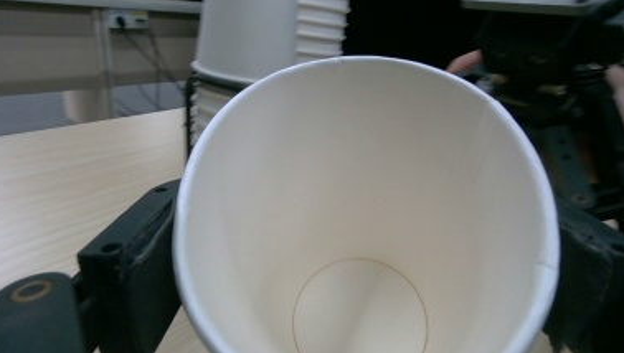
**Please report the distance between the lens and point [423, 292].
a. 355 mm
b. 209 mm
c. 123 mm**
c

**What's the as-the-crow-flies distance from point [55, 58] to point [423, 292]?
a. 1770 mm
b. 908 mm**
a

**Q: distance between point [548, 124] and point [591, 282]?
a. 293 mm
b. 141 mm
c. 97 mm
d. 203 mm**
b

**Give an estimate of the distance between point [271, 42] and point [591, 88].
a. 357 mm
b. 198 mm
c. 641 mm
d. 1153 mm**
b

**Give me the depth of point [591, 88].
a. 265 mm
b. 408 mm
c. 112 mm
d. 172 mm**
d

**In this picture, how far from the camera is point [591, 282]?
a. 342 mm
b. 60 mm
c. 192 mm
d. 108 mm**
b

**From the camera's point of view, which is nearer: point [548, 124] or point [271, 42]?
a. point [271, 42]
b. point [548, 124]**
b

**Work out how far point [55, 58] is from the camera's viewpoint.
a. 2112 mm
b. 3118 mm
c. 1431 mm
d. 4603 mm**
c

